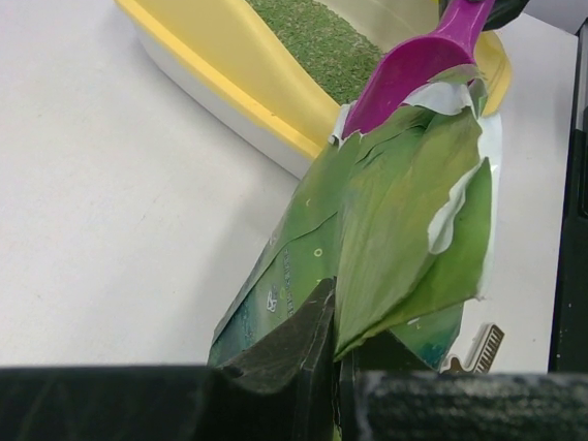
Looking down the gripper's axis, the fingertips are behind the litter box at [211, 43] by 0.26 m.
Straight-line range from the fingertips to the magenta scoop at [438, 51]: 0.15 m.
I need to move sideways to line up with the litter box at [211, 43], and the move is 0.12 m left.
